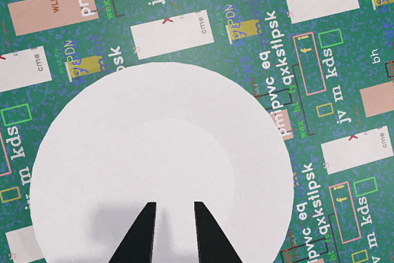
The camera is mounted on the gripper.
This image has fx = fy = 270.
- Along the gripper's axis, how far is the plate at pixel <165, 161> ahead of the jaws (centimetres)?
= 12
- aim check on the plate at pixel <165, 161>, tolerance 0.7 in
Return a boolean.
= False
